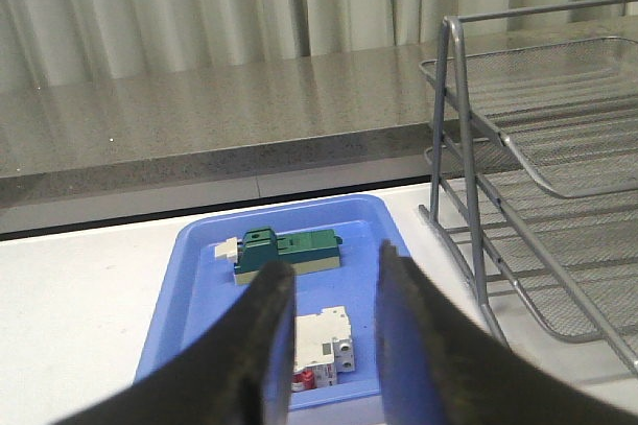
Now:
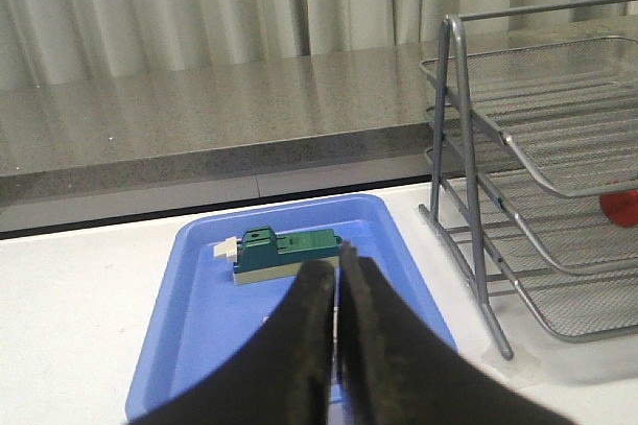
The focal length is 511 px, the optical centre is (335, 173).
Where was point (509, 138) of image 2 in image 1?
[507, 138]
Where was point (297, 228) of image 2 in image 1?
[297, 228]
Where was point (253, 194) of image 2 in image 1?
[253, 195]
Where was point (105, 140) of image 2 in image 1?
[106, 141]
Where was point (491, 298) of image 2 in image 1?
[490, 298]
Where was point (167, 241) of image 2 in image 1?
[168, 242]
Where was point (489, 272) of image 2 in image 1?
[488, 272]
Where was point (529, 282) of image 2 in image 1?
[529, 282]
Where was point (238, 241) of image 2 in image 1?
[238, 242]
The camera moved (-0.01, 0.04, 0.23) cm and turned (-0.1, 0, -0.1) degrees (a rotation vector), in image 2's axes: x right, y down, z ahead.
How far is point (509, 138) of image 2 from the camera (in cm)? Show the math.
In image 1: (507, 138)
Lens distortion: small
With the camera's turn undone = (507, 138) rotated by (0.1, 0, 0.1) degrees = (507, 137)
Parallax in x = 507 - 509 = -2 px, too small to triangulate
Depth ~ 38.5 cm
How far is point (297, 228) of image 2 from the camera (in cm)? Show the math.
In image 1: (297, 228)
Lens distortion: small
With the camera's turn undone = (297, 228) rotated by (0.1, 0, 0.1) degrees = (297, 227)
Parallax in y = 227 - 228 = -1 px, too small to triangulate
Depth ~ 67.1 cm
